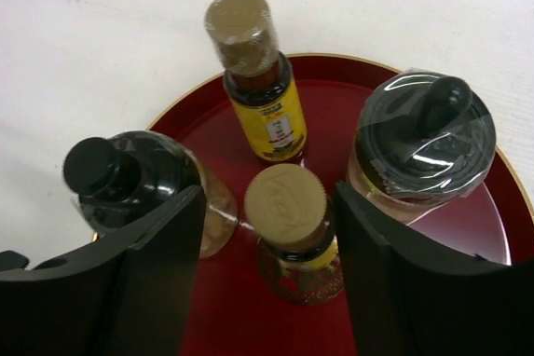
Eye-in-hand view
### Work out how far left or right the brown-capped bottle seen at (287, 188) is from the claw. I need it in inches. Return JSON. Use signs: + is left.
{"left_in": -0.3}

### How far back from the lens is the brown-capped bottle seen at (287, 188)? I need it in inches. Return JSON.
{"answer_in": 4.9}

